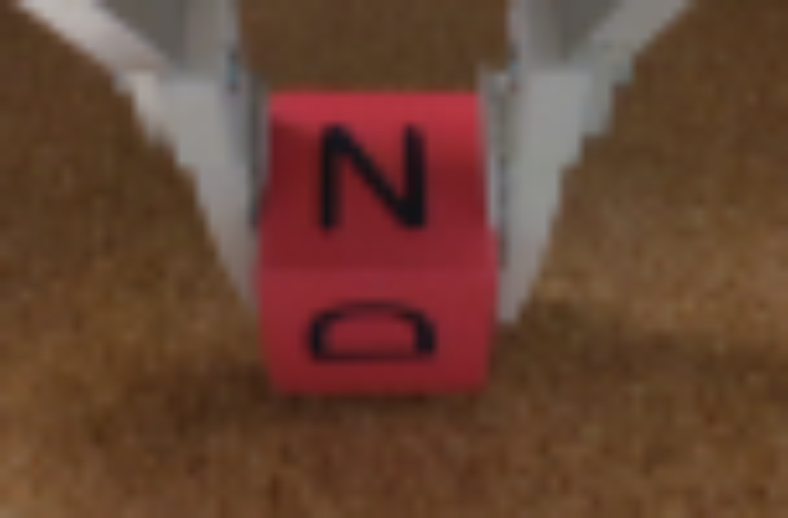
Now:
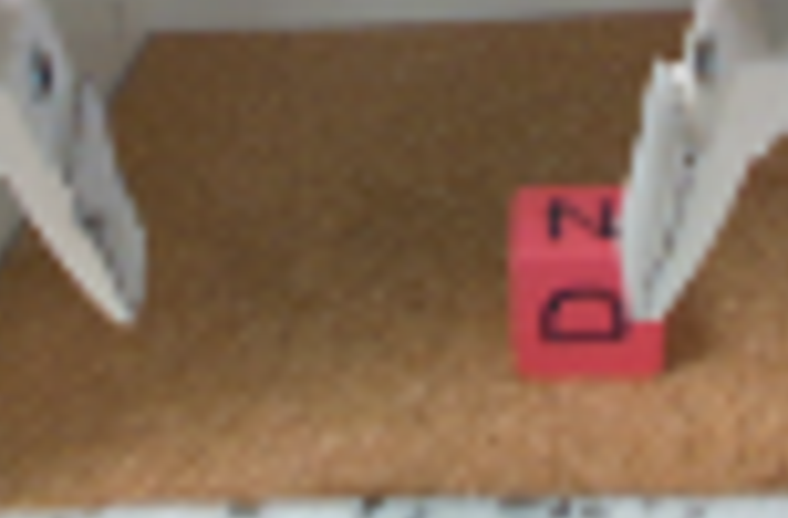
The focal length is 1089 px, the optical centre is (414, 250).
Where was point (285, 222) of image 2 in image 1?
[3, 186]
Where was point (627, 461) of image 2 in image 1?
[381, 498]
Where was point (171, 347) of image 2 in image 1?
out of view
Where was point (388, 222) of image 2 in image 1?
[139, 189]
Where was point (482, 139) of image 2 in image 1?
hidden
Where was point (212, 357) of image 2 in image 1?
out of view
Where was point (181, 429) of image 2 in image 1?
out of view
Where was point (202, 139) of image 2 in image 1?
out of view
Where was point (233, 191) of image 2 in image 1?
out of view
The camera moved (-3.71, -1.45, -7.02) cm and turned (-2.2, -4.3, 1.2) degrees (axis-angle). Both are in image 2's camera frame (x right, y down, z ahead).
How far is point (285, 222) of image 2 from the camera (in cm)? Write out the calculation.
Same point in image 1: (3, 186)
Lens distortion: small
Without the rotation = (3, 186) rotated by (2.2, 4.3, -1.2) degrees = (91, 154)
Shift in x = 91 - 285 = -194 px
Pixels from centre = 91 - 414 = -323 px
Depth = (focal length · move right - pixels from centre · move ahead) / shift = (1089 · (-3.71) - (-323) · (-7.02)) / (-194) = (-4040.19 - 2267.46) / (-194) = -6307.65 / (-194) = 32.5 cm
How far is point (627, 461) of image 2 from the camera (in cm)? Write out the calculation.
Same point in image 1: (381, 498)
Lens distortion: small
Without the rotation = (381, 498) rotated by (2.2, 4.3, -1.2) degrees = (467, 454)
Shift in x = 467 - 627 = -160 px
Pixels from centre = 467 - 414 = 53 px
Depth = (focal length · move right - pixels from centre · move ahead) / shift = (1089 · (-3.71) - 53 · (-7.02)) / (-160) = (-4040.19 - (-372.06)) / (-160) = -3668.13 / (-160) = 22.9 cm
